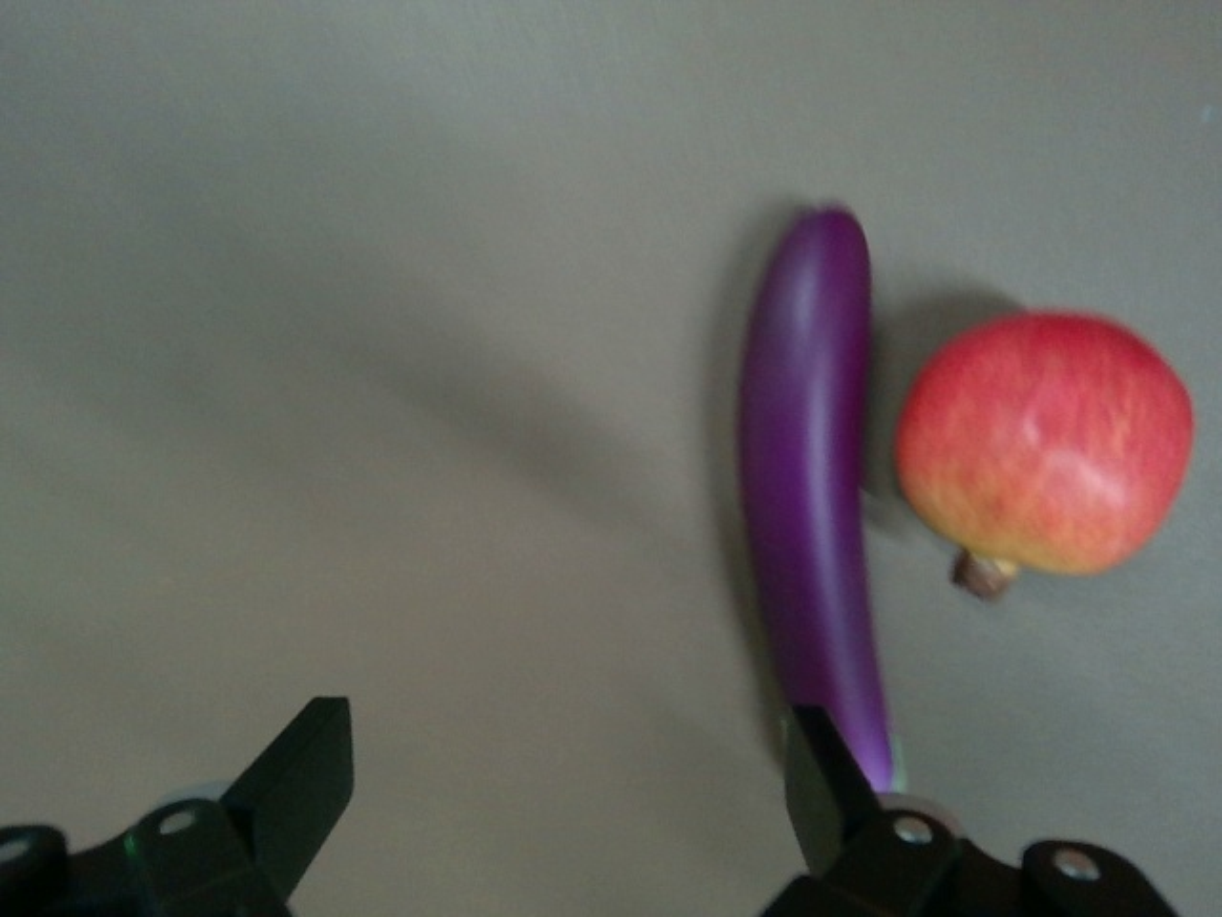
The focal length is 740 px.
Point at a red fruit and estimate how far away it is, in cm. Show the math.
Location: (1045, 438)
Edge pixels: (1015, 316), (1076, 572)
Size in the image = sqrt((1076 - 1015)^2 + (572 - 316)^2) = 263 px
Actual size: about 7.2 cm
Distance = focal length * actual size / size in the image = 740 * 7.2 / 263 = 20.3 cm
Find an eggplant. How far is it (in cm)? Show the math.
Location: (808, 329)
Edge pixels: (742, 503), (860, 497)
Size in the image = sqrt((860 - 742)^2 + (503 - 497)^2) = 118 px
Actual size: about 3.6 cm
Distance = focal length * actual size / size in the image = 740 * 3.6 / 118 = 22.6 cm
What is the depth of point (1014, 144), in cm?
23.1
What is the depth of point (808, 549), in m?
0.227
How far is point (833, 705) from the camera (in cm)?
24.1
